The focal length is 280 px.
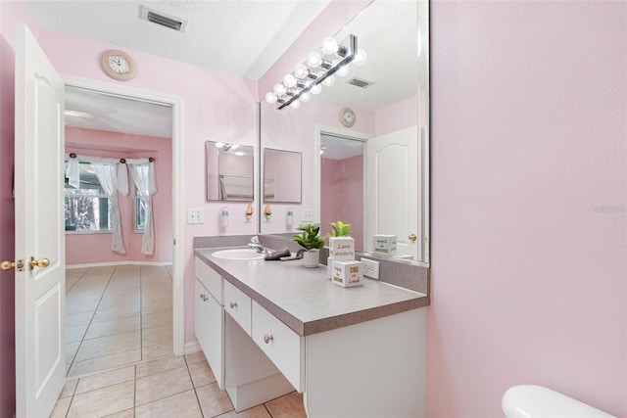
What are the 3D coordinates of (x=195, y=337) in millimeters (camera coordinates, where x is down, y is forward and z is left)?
(1034, 2256, 951)

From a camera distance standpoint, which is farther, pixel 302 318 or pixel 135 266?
pixel 135 266

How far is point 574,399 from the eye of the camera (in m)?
0.69

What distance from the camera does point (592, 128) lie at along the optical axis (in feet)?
2.27

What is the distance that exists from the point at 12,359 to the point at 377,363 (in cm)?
190

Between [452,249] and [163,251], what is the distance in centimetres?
576

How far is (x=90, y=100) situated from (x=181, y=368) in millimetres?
3365

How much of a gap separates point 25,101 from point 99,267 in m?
5.00

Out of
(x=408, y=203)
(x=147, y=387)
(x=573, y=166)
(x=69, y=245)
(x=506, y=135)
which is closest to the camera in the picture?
(x=573, y=166)

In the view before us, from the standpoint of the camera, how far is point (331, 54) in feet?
5.12

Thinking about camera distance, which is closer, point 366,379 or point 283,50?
point 366,379

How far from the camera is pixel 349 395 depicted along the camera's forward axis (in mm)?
896

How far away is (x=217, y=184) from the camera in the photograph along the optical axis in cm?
235

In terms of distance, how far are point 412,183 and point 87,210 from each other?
6268 millimetres

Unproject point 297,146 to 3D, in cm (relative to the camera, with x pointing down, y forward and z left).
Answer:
(-46, 206, 12)

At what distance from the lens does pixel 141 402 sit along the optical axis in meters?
1.63

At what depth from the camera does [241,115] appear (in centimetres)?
246

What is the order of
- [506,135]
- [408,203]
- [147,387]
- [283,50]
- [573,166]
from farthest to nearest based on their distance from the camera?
[283,50]
[147,387]
[408,203]
[506,135]
[573,166]

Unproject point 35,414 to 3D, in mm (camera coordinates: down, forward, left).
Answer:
(966, 1314, 1304)

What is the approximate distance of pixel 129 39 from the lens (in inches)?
77.4

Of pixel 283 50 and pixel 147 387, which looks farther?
pixel 283 50

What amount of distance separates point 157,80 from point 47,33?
659 mm

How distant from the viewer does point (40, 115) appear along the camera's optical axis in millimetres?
1415
